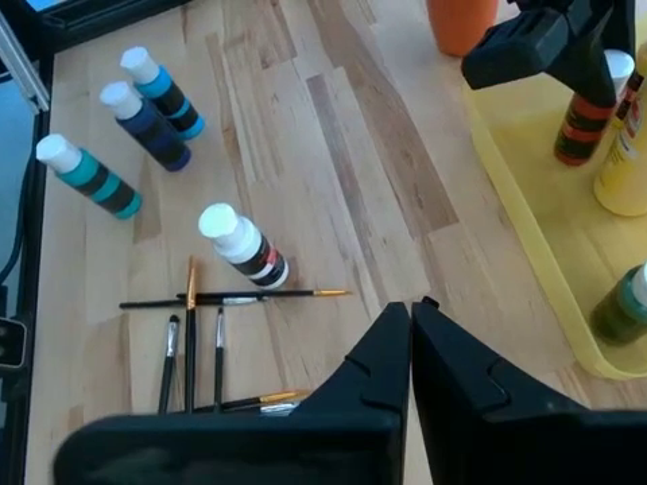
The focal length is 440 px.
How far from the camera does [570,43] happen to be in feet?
0.783

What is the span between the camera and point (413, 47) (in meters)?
0.467

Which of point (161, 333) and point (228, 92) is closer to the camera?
point (161, 333)

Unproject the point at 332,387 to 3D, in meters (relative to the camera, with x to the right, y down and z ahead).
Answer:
(0.001, 0.021, 0.064)

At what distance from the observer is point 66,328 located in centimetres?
43.0

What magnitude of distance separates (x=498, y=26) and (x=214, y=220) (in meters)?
0.217

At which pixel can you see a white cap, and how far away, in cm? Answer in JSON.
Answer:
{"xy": [620, 63], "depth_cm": 27.2}

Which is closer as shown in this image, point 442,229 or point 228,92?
point 442,229

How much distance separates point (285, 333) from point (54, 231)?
11.52 inches

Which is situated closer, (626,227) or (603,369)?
(603,369)

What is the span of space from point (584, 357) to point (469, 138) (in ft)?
0.715

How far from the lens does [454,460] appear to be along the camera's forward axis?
66 mm

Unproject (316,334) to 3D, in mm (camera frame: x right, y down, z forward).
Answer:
(-5, 75, 358)

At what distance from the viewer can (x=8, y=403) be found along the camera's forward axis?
410 mm

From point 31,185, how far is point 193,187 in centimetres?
20.9

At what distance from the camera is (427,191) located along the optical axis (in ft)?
1.264

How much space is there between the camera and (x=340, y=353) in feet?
1.134

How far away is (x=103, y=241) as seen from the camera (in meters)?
0.465
